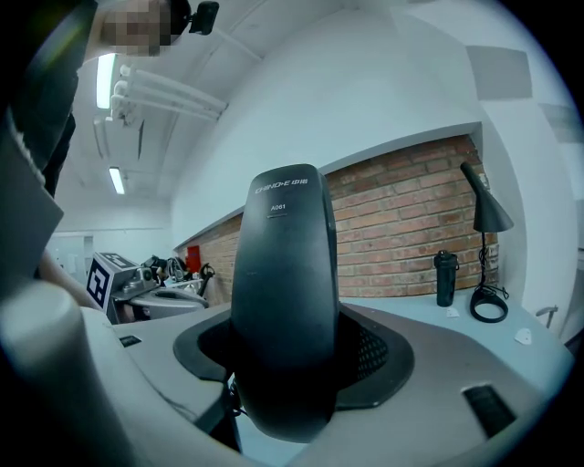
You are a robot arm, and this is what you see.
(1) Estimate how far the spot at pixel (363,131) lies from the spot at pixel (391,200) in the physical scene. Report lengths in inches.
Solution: Approx. 12.8 inches.
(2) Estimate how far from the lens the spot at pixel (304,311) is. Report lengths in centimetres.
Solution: Approx. 6.3 centimetres.
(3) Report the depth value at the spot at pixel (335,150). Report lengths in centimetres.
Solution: Approx. 54.7 centimetres.
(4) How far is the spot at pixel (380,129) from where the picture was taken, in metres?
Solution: Approx. 0.421 metres.
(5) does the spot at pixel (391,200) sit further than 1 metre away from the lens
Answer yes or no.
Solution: No.
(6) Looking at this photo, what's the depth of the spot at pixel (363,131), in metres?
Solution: Approx. 0.463 metres.
